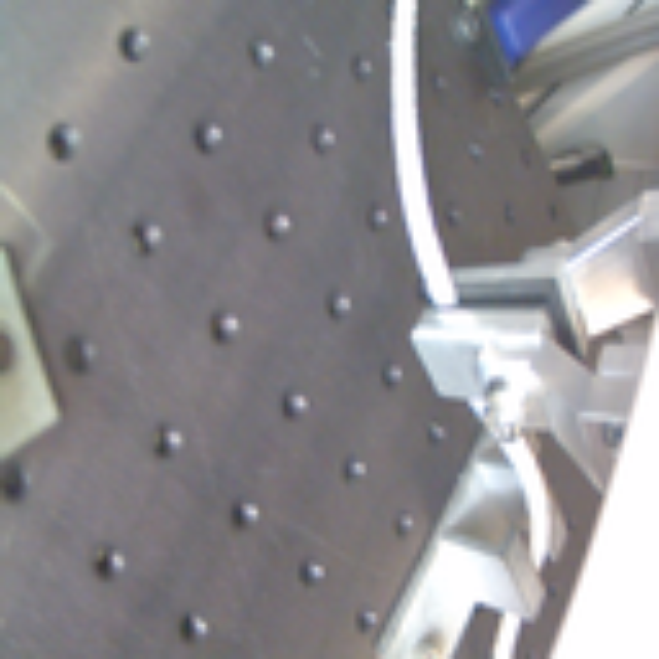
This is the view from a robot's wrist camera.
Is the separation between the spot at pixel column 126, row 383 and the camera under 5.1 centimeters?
No
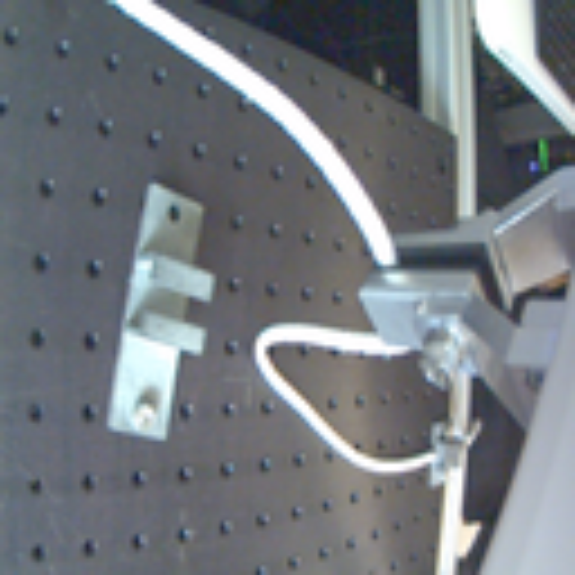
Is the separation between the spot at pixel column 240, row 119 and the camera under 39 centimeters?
Yes
